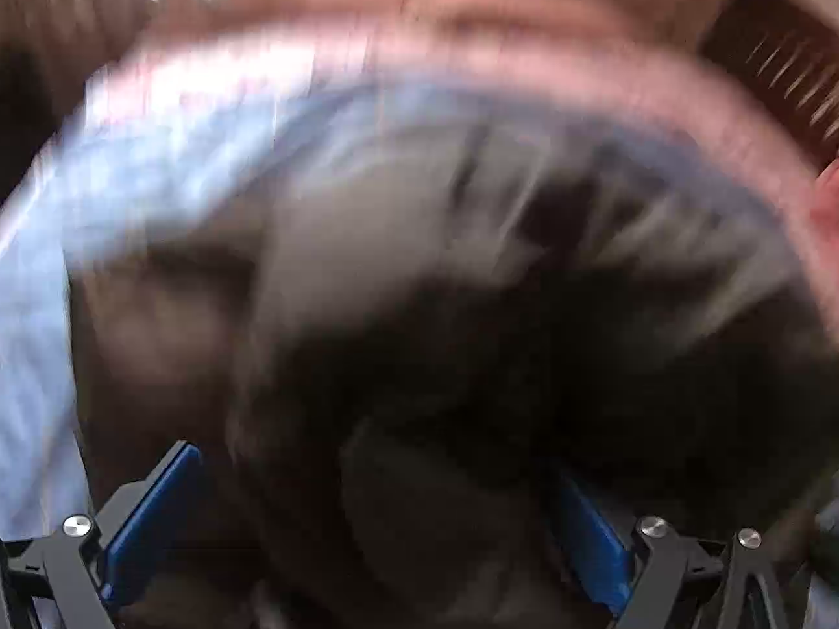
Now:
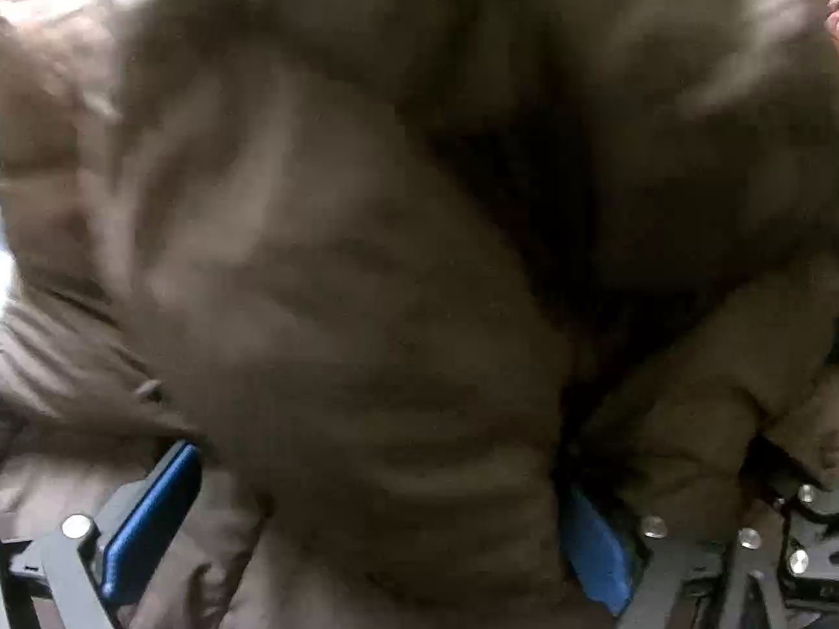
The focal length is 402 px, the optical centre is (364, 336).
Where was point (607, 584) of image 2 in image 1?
on the gripper
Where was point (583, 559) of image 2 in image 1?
on the gripper
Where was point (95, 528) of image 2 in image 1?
on the gripper
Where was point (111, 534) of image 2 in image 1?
on the gripper
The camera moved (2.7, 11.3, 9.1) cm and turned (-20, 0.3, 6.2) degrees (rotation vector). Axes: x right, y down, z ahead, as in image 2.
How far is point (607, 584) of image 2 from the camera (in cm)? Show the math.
Match in image 1: it moves with the camera, so can't triangulate
Depth by eye ≈ 6.3 cm
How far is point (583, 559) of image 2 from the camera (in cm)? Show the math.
Match in image 1: it moves with the camera, so can't triangulate
Depth by eye ≈ 7.7 cm
